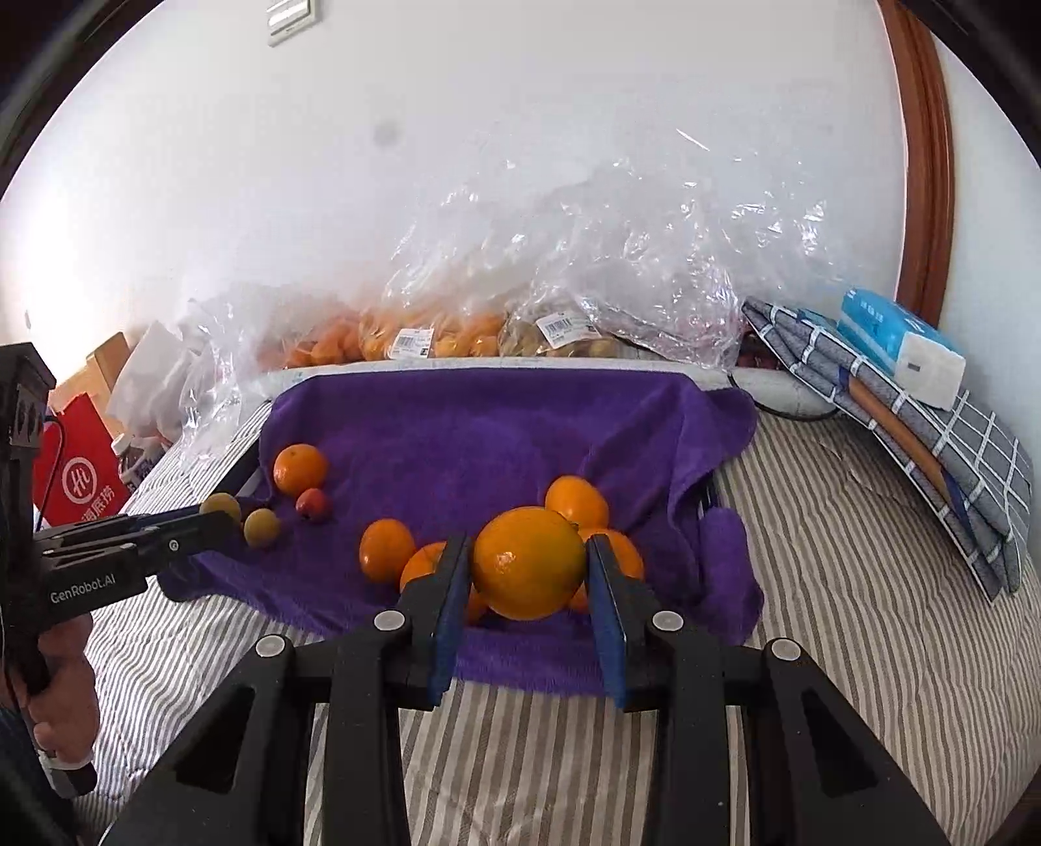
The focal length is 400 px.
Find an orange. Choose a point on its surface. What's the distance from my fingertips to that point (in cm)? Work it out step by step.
Where the fingertips would meet: at (531, 553), depth ~ 12.9 cm
Orange: at (529, 556), depth ~ 10.3 cm
Forward = object depth - fingertip depth = 10.3 - 12.9 = -2.6 cm
Right of the fingertips ~ -0.1 cm
Down from the fingertips ~ -0.7 cm
Straight-line distance = sqrt(forward**2 + right**2 + down**2) = sqrt((-2.6)**2 + (-0.1)**2 + (-0.7)**2) = 2.7 cm
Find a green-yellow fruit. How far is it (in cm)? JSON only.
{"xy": [261, 530], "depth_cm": 21.1}
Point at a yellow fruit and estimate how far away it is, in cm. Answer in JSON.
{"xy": [226, 504], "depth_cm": 16.6}
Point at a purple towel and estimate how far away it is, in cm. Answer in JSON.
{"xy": [439, 450], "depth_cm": 28.2}
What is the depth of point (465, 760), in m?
0.13
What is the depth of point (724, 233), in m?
0.23
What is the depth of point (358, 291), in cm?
45.2
